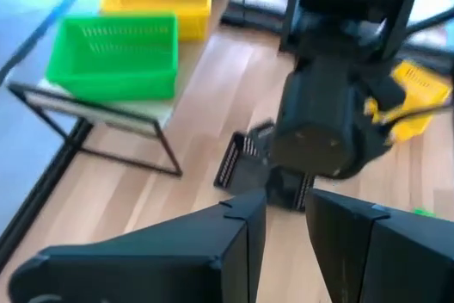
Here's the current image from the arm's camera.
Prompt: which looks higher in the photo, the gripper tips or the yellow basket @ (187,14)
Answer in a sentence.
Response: In the photo, the yellow basket @ (187,14) appears higher than the gripper tips.

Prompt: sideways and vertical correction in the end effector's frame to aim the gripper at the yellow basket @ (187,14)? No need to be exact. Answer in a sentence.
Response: To line the gripper up with the yellow basket @ (187,14) in its own frame, it should move 11cm left and 11cm up.

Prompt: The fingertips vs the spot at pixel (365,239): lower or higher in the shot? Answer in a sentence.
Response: In the shot, the fingertips appear higher than the spot at pixel (365,239).

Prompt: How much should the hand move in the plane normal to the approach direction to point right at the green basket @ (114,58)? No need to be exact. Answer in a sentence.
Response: In gripper coordinates, pointing the fingers straight at the green basket @ (114,58) calls for a shift of 22cm left and 5cm up.

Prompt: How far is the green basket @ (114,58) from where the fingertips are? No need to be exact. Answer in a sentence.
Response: The distance from the fingertips to the green basket @ (114,58) is 41cm.

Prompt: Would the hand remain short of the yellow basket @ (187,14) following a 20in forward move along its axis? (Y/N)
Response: N

